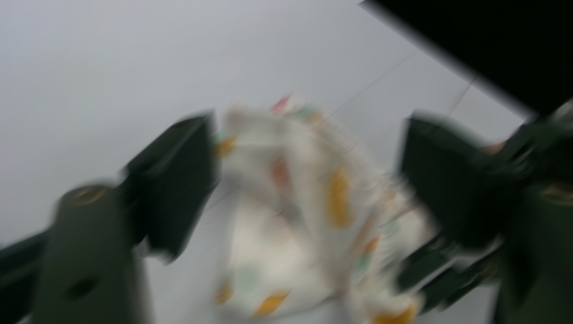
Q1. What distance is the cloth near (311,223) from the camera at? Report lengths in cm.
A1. 18.1

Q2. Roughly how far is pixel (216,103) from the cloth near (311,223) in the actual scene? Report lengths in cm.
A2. 13.6

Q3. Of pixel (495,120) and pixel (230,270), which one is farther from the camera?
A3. pixel (495,120)

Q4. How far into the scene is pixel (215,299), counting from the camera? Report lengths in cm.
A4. 16.3

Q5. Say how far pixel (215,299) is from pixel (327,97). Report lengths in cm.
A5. 22.1

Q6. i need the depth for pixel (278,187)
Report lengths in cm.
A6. 18.8

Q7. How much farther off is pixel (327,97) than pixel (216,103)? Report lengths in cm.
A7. 5.6

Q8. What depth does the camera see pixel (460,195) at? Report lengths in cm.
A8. 8.3

